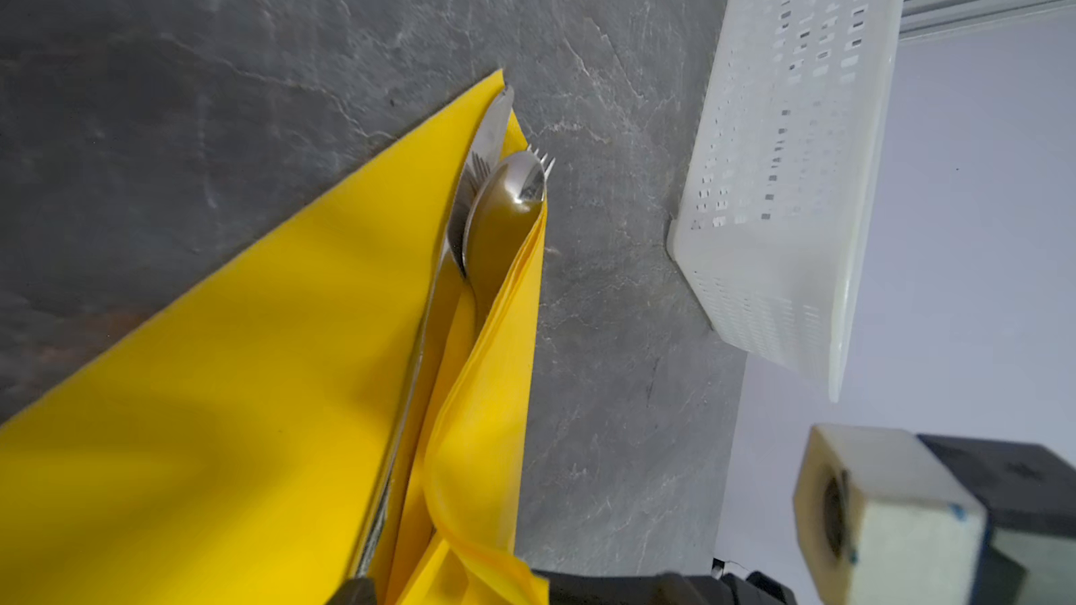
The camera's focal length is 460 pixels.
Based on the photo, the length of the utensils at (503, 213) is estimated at 47 mm.
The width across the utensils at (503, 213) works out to 20 mm.
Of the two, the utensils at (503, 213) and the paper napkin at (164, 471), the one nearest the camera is the paper napkin.
